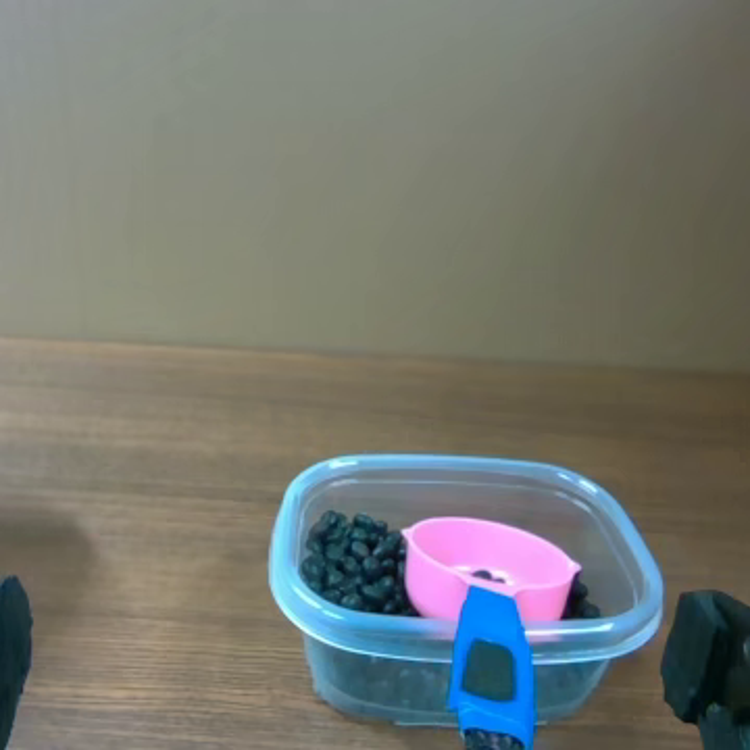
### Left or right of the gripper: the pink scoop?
right

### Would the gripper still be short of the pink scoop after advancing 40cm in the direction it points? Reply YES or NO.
NO

